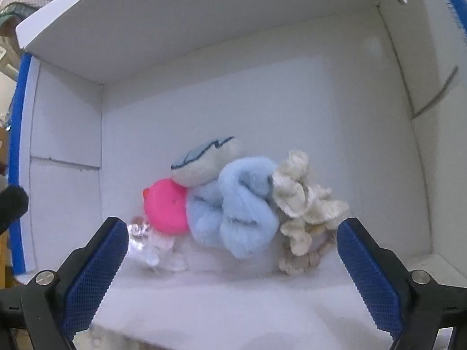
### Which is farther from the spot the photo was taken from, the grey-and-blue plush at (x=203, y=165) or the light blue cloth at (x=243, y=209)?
grey-and-blue plush

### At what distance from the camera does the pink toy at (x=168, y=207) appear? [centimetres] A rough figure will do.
21

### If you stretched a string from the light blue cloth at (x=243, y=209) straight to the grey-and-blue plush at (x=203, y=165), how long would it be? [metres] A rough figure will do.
0.05

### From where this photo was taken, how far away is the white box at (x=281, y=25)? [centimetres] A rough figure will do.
23

